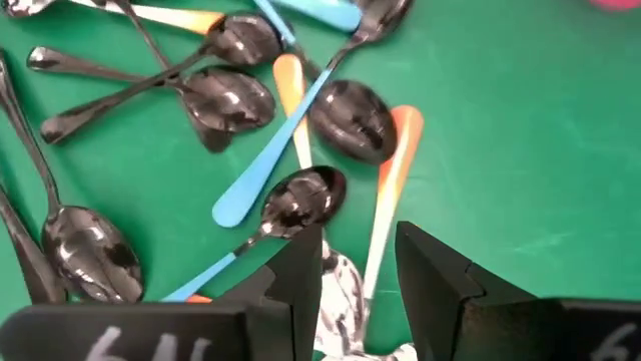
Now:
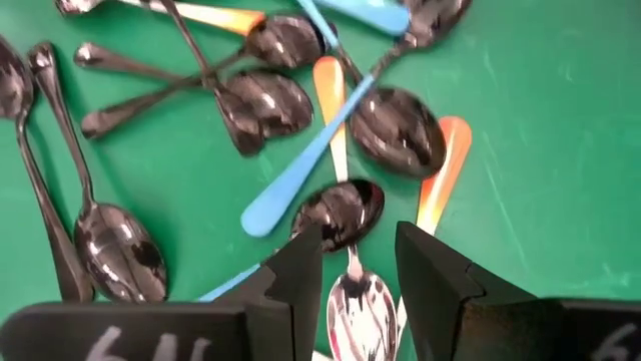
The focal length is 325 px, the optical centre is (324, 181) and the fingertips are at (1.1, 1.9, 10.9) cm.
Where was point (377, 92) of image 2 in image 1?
[333, 85]
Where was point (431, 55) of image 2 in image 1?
[382, 49]
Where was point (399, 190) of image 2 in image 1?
[358, 174]
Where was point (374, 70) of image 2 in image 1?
[330, 65]
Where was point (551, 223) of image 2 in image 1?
[495, 196]
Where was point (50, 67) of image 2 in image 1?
[1, 73]
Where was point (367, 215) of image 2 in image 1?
[331, 200]
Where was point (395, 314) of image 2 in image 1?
[361, 286]
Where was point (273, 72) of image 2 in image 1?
[235, 70]
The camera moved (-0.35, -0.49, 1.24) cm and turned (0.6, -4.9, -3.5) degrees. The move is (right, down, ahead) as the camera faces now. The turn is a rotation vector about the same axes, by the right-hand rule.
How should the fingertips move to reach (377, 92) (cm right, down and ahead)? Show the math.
In image 1: (333, 85)
Lens distortion: small
Corrected for the turn = (333, 85) rotated by (-0.6, 4.9, 3.5) degrees = (367, 90)
Shift in x = 367 - 377 = -10 px
Pixels from centre = 367 - 324 = 43 px
Depth = (focal length × move right - pixels from centre × move ahead) / shift = (325 × (-0.35) - 43 × 1.24) / (-10) = (-113.75 - 53.32) / (-10) = -167.07 / (-10) = 16.7 cm
Right of the camera = (x - centre x) × depth / focal length = (377 - 324) × 16.7 / 325 = 2.7 cm
Down from the camera = (y - centre y) × depth / focal length = (92 - 181) × 16.7 / 325 = -4.6 cm
Offset = (right, down, depth) - fingertips = (2.7, -4.6, 16.7) - (1.1, 1.9, 10.9) = (1.6, -6.5, 5.8) cm
Would closing now pinch that exact spot? no
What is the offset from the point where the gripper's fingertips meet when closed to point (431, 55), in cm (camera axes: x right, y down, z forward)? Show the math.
In image 1: (382, 49)
Lens distortion: small
Corrected for the turn = (382, 49) rotated by (-0.6, 4.9, 3.5) degrees = (419, 55)
Shift in x = 419 - 431 = -12 px
Pixels from centre = 419 - 324 = 95 px
Depth = (focal length × move right - pixels from centre × move ahead) / shift = (325 × (-0.35) - 95 × 1.24) / (-12) = (-113.75 - 117.8) / (-12) = -231.55 / (-12) = 19.3 cm
Right of the camera = (x - centre x) × depth / focal length = (431 - 324) × 19.3 / 325 = 6.4 cm
Down from the camera = (y - centre y) × depth / focal length = (55 - 181) × 19.3 / 325 = -7.5 cm
Offset = (right, down, depth) - fingertips = (6.4, -7.5, 19.3) - (1.1, 1.9, 10.9) = (5.3, -9.4, 8.4) cm
Would closing now pinch that exact spot? no
